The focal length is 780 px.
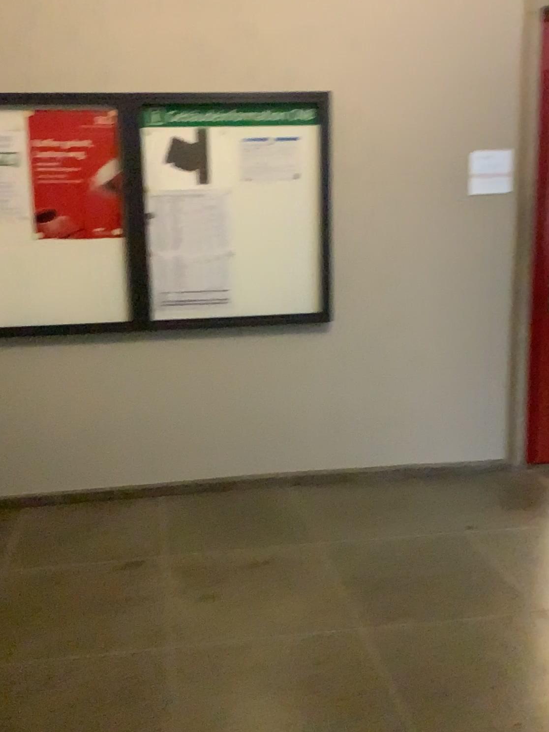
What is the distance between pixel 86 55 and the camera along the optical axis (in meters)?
3.58

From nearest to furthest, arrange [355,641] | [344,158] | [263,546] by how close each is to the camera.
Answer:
[355,641] → [263,546] → [344,158]

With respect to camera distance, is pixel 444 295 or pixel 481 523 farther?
pixel 444 295

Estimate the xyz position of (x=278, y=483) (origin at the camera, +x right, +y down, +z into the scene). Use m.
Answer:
(0.02, 0.62, 4.14)

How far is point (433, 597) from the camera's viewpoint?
296cm

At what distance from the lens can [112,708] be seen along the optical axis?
2.36 meters

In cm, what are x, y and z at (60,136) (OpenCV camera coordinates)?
(-101, -108, 363)

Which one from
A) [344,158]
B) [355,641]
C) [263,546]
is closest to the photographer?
[355,641]

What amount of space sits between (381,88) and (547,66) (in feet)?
2.91

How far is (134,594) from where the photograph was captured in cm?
302

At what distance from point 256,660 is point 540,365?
2425 mm

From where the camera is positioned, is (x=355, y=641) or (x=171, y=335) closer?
(x=355, y=641)

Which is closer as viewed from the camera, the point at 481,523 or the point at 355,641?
the point at 355,641

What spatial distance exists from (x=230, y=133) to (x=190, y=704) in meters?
2.55

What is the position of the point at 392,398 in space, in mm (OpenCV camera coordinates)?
(626, 171, 4159)

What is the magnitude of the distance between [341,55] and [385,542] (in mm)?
2297

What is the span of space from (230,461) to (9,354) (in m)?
1.24

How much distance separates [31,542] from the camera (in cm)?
349

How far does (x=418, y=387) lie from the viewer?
4.17 metres

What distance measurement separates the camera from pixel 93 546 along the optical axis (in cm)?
345

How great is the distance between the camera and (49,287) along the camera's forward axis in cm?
377

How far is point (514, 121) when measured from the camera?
12.9ft

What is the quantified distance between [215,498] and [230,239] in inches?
51.3
